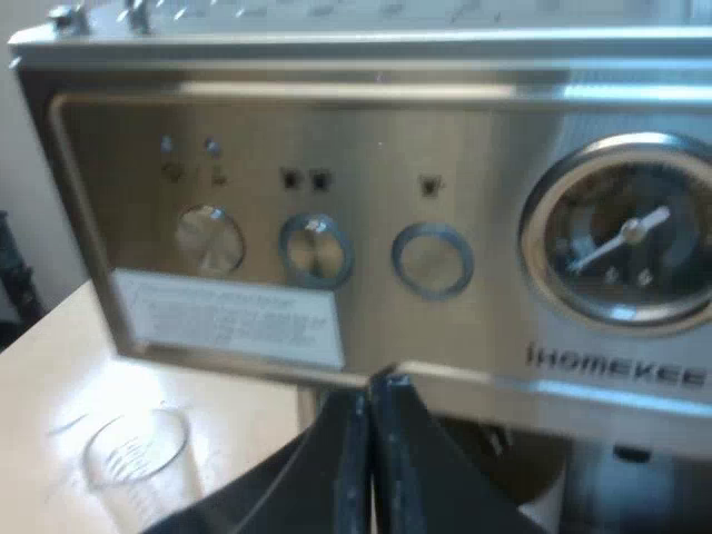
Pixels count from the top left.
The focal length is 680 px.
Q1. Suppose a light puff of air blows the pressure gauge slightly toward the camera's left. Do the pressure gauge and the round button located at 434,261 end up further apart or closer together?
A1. closer together

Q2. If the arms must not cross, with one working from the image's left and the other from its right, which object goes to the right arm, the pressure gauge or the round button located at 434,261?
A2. the pressure gauge

